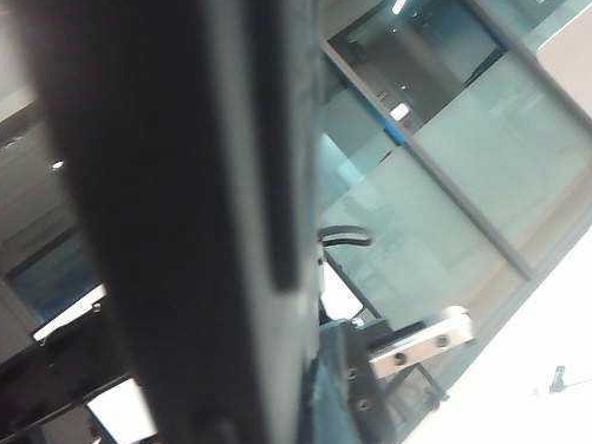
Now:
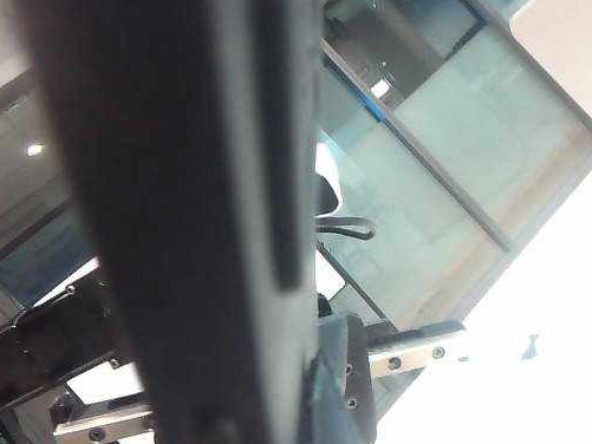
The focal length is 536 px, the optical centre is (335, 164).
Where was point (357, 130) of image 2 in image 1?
[376, 153]
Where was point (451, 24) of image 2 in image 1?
[472, 50]
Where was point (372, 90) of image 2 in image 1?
[392, 113]
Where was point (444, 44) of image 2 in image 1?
[464, 69]
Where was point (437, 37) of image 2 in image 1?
[457, 62]
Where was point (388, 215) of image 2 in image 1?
[405, 240]
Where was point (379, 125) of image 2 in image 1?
[399, 149]
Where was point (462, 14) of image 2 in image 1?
[483, 40]
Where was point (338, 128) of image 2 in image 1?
[357, 150]
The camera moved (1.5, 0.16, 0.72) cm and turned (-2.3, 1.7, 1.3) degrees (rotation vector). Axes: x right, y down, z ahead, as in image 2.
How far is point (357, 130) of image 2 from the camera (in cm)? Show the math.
In image 1: (376, 153)
Lens distortion: small
With the camera's turn undone = (376, 153) rotated by (2.3, -1.7, -1.3) degrees = (360, 131)
Parallax in x = 360 - 357 = 3 px, too small to triangulate
Depth by eye ≈ 319.6 cm
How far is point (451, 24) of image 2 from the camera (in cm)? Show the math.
In image 1: (472, 50)
Lens distortion: small
With the camera's turn undone = (472, 50) rotated by (2.3, -1.7, -1.3) degrees = (454, 25)
Parallax in x = 454 - 451 = 3 px, too small to triangulate
Depth by eye ≈ 336.8 cm
